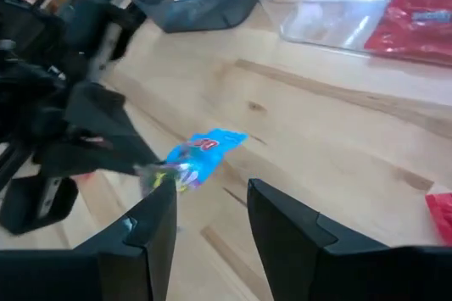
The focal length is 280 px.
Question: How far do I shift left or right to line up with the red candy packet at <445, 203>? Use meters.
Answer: Right: 0.138 meters

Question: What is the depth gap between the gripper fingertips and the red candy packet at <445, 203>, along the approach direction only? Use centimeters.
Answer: About 4.4 centimeters

